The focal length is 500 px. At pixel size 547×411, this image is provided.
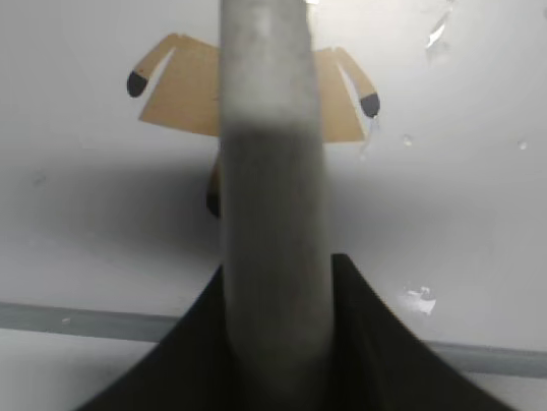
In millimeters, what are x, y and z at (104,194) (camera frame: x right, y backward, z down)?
(-48, -145, -3)

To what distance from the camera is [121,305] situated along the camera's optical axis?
0.152 m

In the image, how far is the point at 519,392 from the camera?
0.151 meters

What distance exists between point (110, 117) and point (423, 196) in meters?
0.089

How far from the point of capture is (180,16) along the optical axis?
13.2 centimetres

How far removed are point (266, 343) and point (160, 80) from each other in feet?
0.265

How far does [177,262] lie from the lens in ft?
0.483

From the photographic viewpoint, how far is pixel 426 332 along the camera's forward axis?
14.4 centimetres

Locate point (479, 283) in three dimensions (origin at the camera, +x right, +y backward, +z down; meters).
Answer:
(0.058, -0.140, 0.022)

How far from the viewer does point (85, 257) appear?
0.150m

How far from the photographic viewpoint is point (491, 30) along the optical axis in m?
0.126

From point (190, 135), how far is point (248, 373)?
0.235ft

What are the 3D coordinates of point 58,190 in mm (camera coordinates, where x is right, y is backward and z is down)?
(-62, -146, -4)

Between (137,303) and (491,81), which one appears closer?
(491,81)

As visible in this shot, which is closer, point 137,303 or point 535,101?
point 535,101

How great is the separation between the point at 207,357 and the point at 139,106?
8.2 centimetres

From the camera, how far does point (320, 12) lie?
0.129 metres

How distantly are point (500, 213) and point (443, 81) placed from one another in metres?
0.039

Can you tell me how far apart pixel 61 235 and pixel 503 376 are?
0.139 m

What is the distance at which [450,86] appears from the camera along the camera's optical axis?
0.425 feet
